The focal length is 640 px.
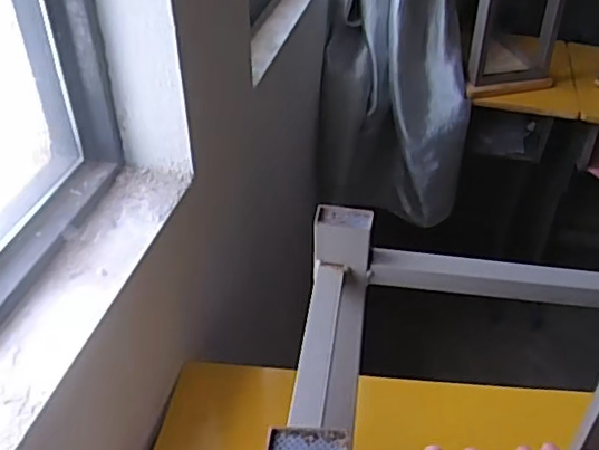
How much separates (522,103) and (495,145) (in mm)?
311

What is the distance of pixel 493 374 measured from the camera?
5.232 feet

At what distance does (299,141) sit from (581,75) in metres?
0.75

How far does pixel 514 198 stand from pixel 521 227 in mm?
99

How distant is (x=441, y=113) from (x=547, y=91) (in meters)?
0.28

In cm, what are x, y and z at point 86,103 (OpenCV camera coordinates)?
(-22.0, -13.0, 72.7)

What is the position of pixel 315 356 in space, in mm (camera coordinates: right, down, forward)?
(12, 84, 414)

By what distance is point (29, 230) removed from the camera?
0.69 meters

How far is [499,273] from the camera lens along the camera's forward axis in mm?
488

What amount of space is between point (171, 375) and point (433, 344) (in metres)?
0.95

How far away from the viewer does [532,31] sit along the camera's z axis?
4.673ft

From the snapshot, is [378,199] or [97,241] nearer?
[97,241]

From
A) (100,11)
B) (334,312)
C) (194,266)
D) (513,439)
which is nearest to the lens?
(334,312)

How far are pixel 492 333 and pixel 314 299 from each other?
126.7 centimetres

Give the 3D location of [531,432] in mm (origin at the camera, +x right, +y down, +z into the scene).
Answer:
(283, 254, 749)

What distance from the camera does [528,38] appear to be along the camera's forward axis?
1443 mm

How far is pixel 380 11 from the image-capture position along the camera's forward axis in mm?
1389

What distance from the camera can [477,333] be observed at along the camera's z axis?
5.247ft

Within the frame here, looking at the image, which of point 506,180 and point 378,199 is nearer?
point 378,199

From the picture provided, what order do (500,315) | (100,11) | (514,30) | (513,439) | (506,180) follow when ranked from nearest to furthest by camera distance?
1. (100,11)
2. (513,439)
3. (514,30)
4. (500,315)
5. (506,180)

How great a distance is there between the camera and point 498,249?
6.389ft

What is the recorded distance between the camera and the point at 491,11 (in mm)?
1316

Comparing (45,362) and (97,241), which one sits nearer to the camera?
(45,362)
